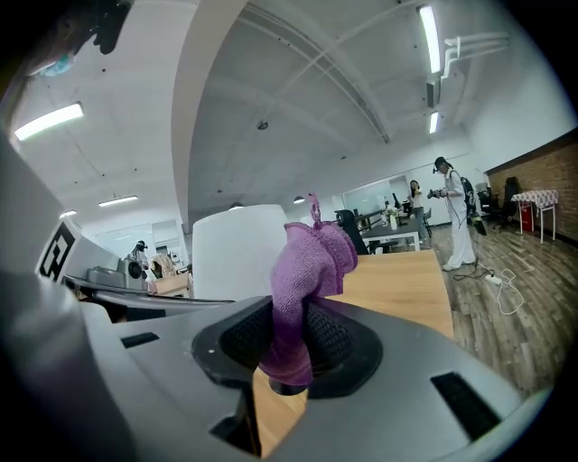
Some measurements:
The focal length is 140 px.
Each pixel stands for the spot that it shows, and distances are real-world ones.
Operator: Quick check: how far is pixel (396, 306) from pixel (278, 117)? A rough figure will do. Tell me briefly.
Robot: roughly 3.7 m
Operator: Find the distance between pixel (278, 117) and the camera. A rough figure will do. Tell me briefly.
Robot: Estimated at 2.6 m.
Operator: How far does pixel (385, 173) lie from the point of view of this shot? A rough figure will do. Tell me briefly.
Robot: Estimated at 4.5 m.
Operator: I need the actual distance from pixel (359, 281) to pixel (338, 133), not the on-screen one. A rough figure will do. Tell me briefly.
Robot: ~4.6 m
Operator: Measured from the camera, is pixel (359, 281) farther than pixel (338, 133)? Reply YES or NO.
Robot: NO
